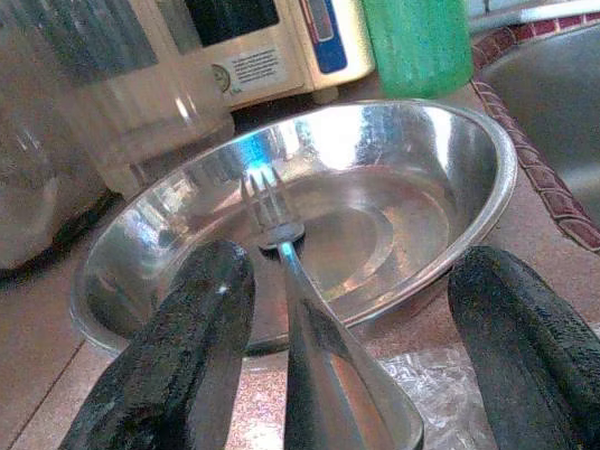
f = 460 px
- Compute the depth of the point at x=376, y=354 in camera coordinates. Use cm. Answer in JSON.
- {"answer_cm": 12.1}
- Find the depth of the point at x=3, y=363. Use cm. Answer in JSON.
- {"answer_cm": 19.3}
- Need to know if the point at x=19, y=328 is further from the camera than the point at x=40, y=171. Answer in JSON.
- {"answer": false}
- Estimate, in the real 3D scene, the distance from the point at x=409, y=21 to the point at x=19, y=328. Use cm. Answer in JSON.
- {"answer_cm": 25.7}
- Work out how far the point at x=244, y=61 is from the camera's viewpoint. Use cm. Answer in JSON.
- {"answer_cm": 29.4}
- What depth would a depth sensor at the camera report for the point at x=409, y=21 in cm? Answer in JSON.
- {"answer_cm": 25.9}
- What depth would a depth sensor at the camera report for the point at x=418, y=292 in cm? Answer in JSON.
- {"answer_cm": 12.1}
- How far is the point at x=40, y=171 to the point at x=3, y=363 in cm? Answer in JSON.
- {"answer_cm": 10.1}
